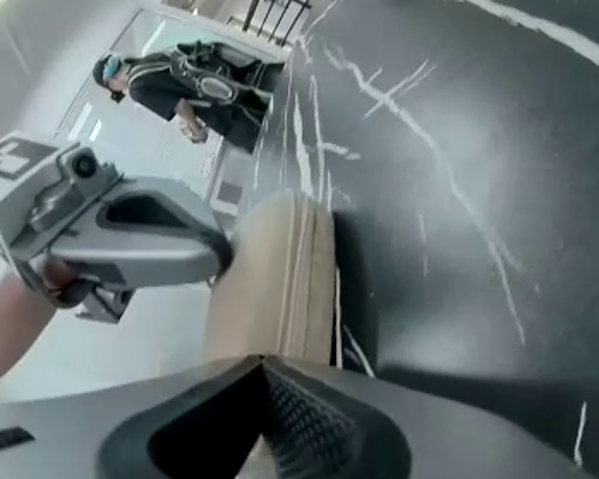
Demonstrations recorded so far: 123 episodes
Prompt: how about the point seen at (x=277, y=275), is it farther than 50 millimeters from the camera
(Y/N)
Response: Y

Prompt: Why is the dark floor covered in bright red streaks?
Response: The streaks on the dark floor are white, not bright red.

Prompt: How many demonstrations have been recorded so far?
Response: So far, 123 episodes have been recorded.

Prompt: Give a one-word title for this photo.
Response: Sideways

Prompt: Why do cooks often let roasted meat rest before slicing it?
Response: Resting helps the meat keep more of its juices when it is cut.

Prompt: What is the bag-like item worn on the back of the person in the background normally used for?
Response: It is normally used for carrying belongings on the back.

